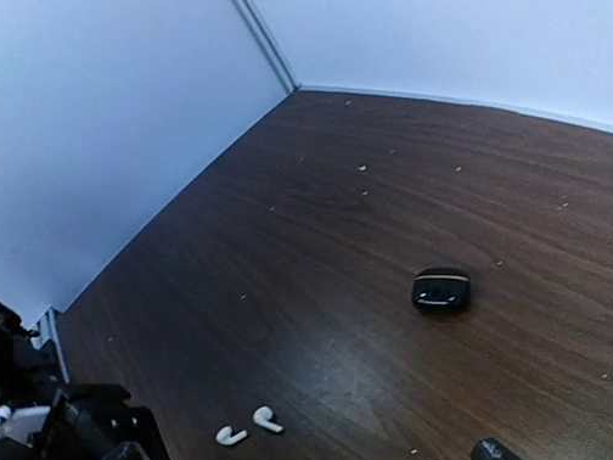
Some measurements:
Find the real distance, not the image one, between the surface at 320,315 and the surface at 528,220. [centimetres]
About 23.8 centimetres, straight-line.
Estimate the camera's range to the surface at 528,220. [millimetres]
Roughly 379 millimetres.
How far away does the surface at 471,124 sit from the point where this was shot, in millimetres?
Approximately 528 millimetres.
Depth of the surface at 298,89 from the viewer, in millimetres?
917 millimetres.
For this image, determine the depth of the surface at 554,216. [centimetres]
Approximately 36.8 centimetres.
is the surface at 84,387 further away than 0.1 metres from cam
Yes.
